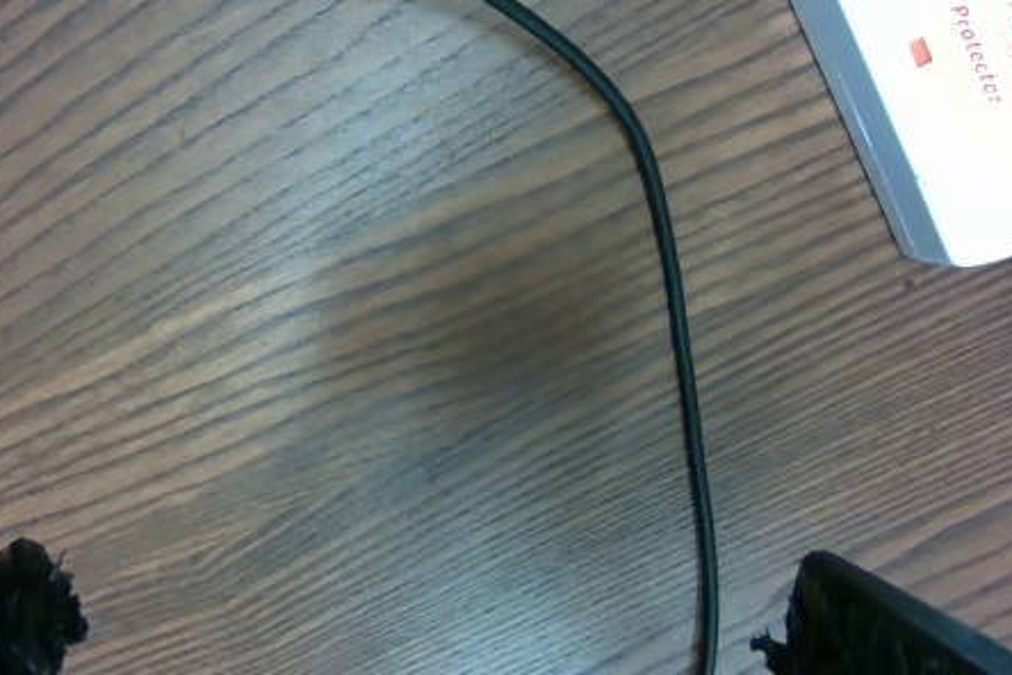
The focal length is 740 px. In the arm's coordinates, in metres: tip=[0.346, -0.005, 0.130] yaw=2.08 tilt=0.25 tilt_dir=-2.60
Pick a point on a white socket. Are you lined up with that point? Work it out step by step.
White socket: at (976, 69)
Where the gripper would land: (439, 350)
Offset right in the image ≈ 0.137 m
Offset up in the image ≈ 0.081 m
Image right, in the arm's axes = (cos(yaw), sin(yaw)) = (cos(2.08), sin(2.08)) = (-0.487, 0.873)
Image up, in the arm's axes = (-sin(yaw), cos(yaw)) = (-0.873, -0.487)
Move = offset right × image right + offset up × image up = 0.137 × (-0.487, 0.873) + 0.081 × (-0.873, -0.487) = (-0.137, 0.080) m
Target = tip + move = (0.346, -0.005) + (-0.137, 0.080) = (0.209, 0.075) m
Distance to move = √((-0.137)² + 0.080²) = 0.159 m
Lined up (within 0.02 m)? 0.159 ≥ 0.02, so no
